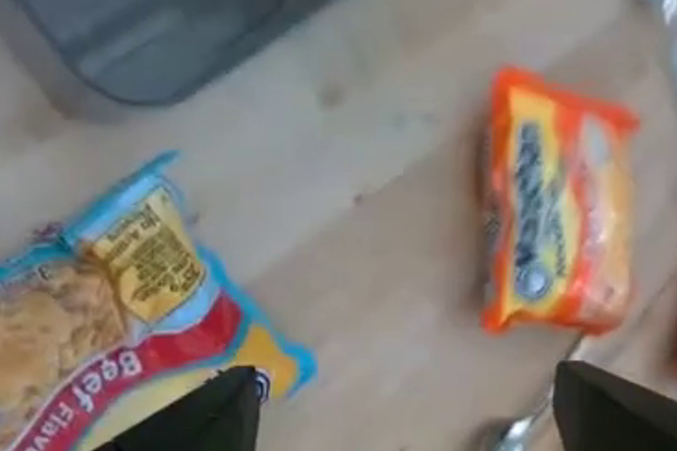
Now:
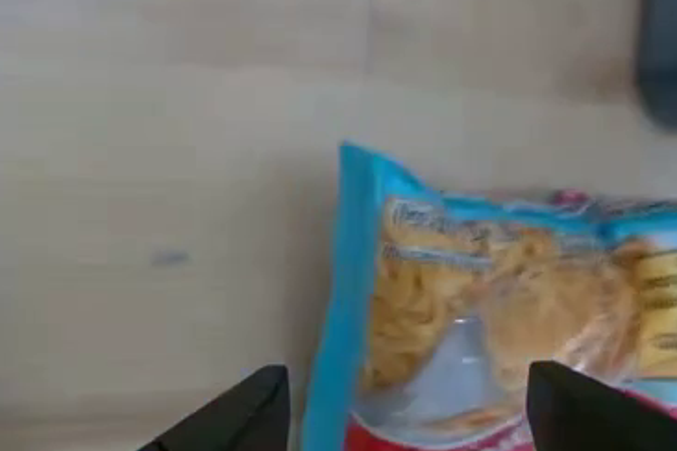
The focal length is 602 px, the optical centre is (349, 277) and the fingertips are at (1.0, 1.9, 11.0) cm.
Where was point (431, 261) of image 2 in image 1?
out of view
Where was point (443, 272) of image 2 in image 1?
out of view
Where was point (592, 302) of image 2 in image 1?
[52, 309]
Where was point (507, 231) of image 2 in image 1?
out of view
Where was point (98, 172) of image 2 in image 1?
out of view
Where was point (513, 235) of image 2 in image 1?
out of view
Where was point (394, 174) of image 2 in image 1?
out of view
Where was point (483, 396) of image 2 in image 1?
out of view
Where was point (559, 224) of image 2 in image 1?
[8, 270]
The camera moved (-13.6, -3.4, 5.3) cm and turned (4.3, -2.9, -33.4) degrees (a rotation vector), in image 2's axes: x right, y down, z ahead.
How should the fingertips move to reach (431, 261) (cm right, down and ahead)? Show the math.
Same point in image 1: out of view, so can't triangulate
Depth by eye ≈ 11.9 cm
Right of the camera = (x − centre x) × depth ÷ focal length = (431 − 349) × 11.9 ÷ 602 = 1.6 cm
Down from the camera = (y − centre y) × depth ÷ focal length = (261 − 277) × 11.9 ÷ 602 = -0.3 cm
Offset = (right, down, depth) − fingertips = (1.6, -0.3, 11.9) − (1.0, 1.9, 11.0) = (0.6, -2.2, 0.9) cm
If I closed now, would that point be between the fingertips? no
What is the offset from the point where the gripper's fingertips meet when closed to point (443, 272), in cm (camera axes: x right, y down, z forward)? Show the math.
Same point in image 1: out of view, so can't triangulate
Depth by eye ≈ 12.0 cm
Right of the camera = (x − centre x) × depth ÷ focal length = (443 − 349) × 12.0 ÷ 602 = 1.9 cm
Down from the camera = (y − centre y) × depth ÷ focal length = (272 − 277) × 12.0 ÷ 602 = -0.1 cm
Offset = (right, down, depth) − fingertips = (1.9, -0.1, 12.0) − (1.0, 1.9, 11.0) = (0.9, -2.0, 1.0) cm
If I closed now, would that point be between the fingertips? no
